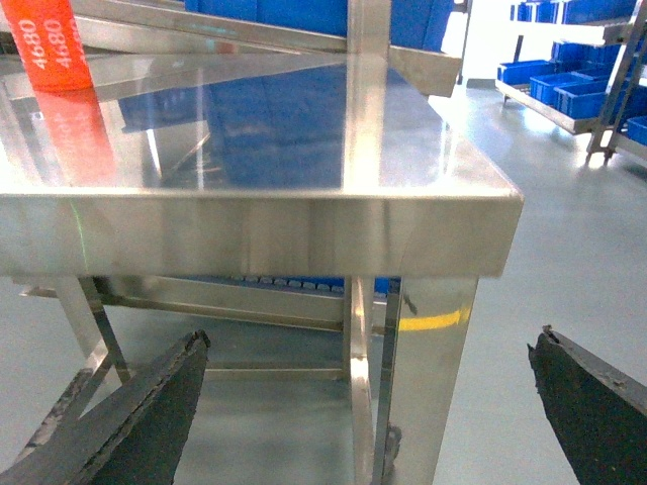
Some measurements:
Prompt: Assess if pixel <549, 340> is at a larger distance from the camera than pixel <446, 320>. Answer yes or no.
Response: no

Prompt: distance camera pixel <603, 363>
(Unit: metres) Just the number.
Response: 0.082

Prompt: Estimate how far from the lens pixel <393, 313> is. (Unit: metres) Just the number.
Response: 0.216

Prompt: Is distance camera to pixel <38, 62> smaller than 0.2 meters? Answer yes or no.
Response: no

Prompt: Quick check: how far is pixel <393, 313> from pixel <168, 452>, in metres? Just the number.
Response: 0.148

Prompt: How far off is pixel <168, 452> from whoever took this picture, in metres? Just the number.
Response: 0.085

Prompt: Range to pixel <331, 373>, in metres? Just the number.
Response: 1.036

